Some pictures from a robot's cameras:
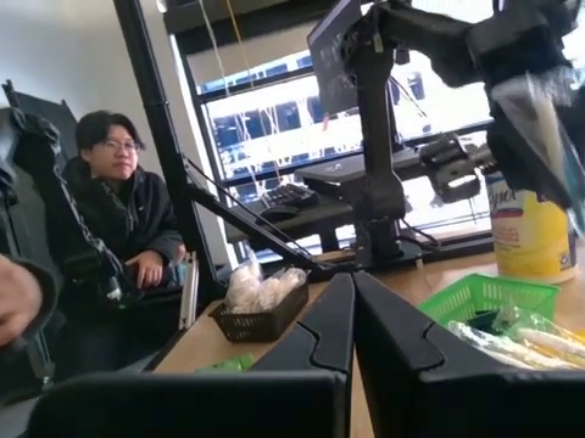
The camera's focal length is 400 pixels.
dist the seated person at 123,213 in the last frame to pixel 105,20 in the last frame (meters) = 2.55
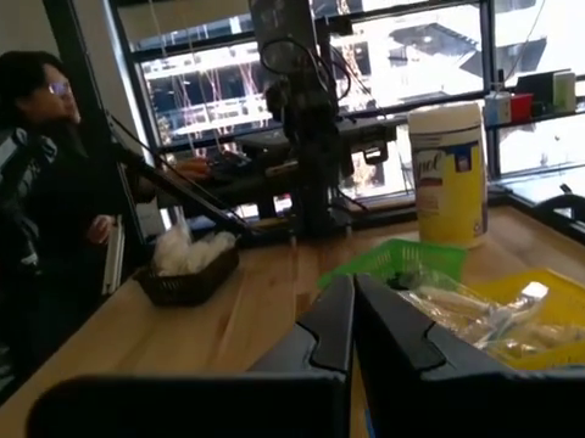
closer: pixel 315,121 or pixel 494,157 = pixel 315,121
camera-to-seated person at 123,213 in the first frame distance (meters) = 1.45
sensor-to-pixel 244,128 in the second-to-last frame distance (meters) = 3.50
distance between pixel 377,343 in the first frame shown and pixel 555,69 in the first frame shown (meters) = 0.27
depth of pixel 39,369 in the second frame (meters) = 0.49
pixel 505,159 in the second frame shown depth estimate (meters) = 3.29
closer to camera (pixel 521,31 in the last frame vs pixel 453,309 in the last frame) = pixel 453,309 in the last frame
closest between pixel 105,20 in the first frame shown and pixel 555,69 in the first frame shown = pixel 555,69 in the first frame shown
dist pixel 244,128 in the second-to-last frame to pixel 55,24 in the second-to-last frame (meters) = 1.52
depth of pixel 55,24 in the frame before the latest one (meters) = 2.92
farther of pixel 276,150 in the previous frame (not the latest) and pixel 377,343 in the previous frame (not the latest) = pixel 276,150 in the previous frame (not the latest)
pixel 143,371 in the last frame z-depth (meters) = 0.45
